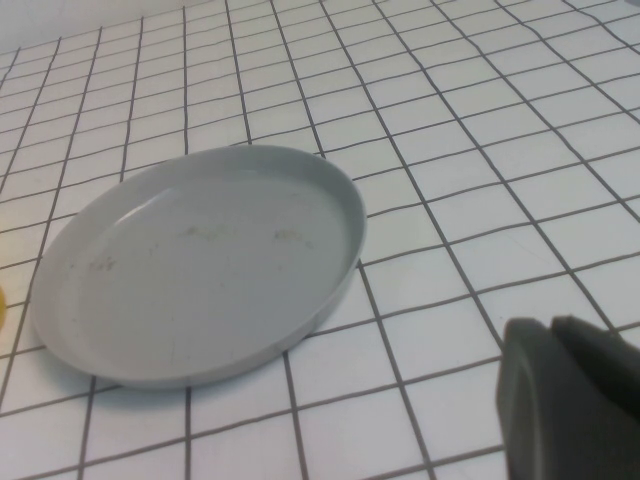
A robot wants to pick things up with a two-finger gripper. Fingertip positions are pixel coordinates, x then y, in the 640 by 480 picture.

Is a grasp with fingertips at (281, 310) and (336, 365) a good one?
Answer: Yes

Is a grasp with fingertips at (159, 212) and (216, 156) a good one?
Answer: No

